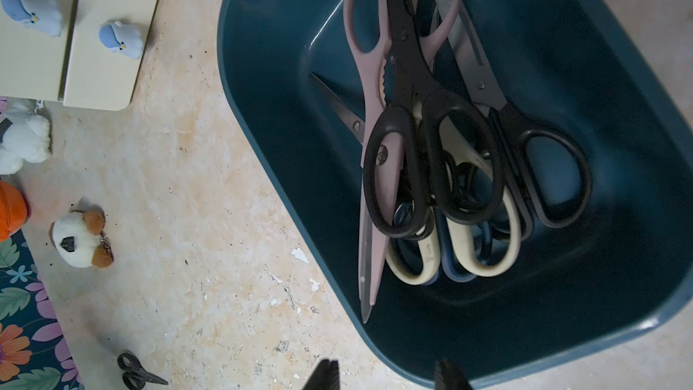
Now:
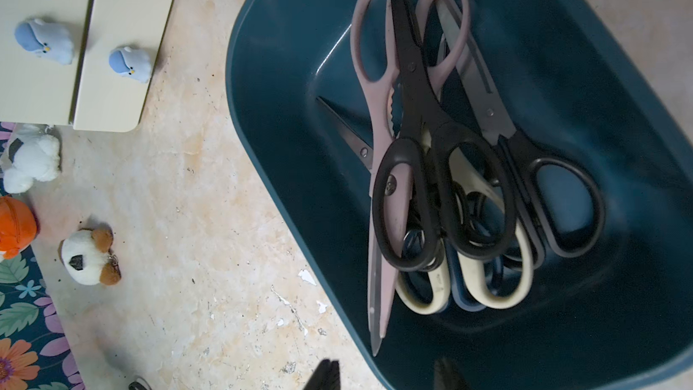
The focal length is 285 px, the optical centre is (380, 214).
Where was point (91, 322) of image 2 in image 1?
[83, 306]
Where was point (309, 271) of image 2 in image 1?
[302, 249]
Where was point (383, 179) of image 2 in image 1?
[374, 148]
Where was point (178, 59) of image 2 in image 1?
[170, 36]
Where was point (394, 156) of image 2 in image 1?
[385, 125]
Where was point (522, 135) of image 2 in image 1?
[512, 108]
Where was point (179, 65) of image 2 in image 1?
[171, 42]
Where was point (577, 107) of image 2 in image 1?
[567, 78]
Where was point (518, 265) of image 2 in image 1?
[507, 235]
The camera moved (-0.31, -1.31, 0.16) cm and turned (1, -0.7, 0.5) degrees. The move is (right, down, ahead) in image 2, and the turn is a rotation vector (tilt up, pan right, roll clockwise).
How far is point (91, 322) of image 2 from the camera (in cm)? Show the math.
In image 1: (83, 306)
Lens distortion: small
Corrected for the turn = (83, 306) rotated by (-1, 0.7, -0.5) degrees = (89, 313)
Parallax in y = 313 − 322 = -9 px, too small to triangulate
Depth ≈ 50.0 cm
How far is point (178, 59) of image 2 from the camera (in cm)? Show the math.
In image 1: (170, 36)
Lens distortion: small, but non-square pixels can throw off triangulation
Depth ≈ 28.8 cm
